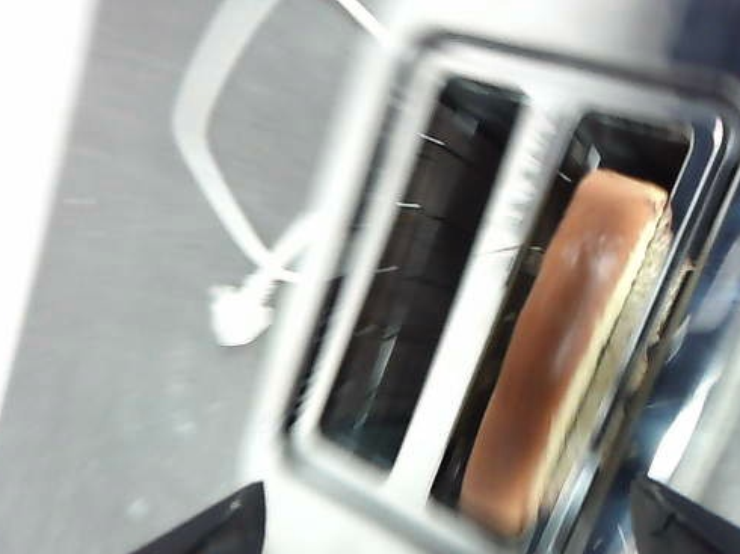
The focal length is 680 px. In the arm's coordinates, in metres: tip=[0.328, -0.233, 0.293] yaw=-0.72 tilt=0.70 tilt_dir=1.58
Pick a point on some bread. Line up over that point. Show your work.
Bread: pixel (607, 251)
Where the gripper would land: (591, 483)
Error right in the picture ≈ 0.017 m
Error up in the picture ≈ 0.061 m
Picture right, in the arm's axes = (cos(yaw), sin(yaw)) = (cos(-0.72), sin(-0.72)) = (0.752, -0.659)
Picture up, in the arm's axes = (-sin(yaw), cos(yaw)) = (0.659, 0.752)
Move = error right × picture right + error up × picture up = 0.017 × (0.752, -0.659) + 0.061 × (0.659, 0.752) = (0.053, 0.035) m
Goal = tip + move = (0.328, -0.233) + (0.053, 0.035) = (0.381, -0.198) m
Distance to move = √(0.053² + 0.035²) = 0.064 m
Lined up already (within 0.02 m)? 0.064 ≥ 0.02, so no
